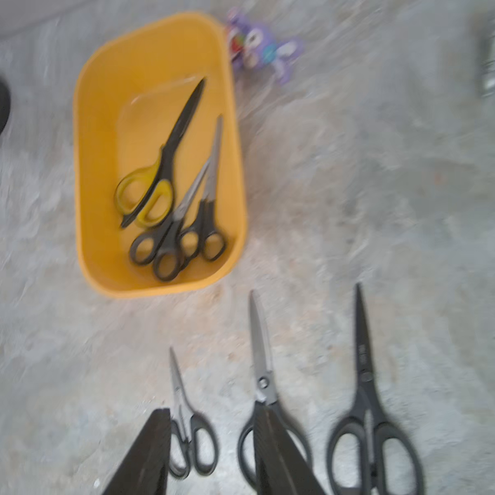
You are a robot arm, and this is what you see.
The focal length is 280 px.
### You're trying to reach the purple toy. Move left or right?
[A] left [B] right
B

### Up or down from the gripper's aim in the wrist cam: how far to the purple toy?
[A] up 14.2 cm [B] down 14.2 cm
A

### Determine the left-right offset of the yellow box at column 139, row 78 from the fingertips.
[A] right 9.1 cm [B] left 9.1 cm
B

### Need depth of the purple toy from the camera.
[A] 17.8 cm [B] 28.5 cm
B

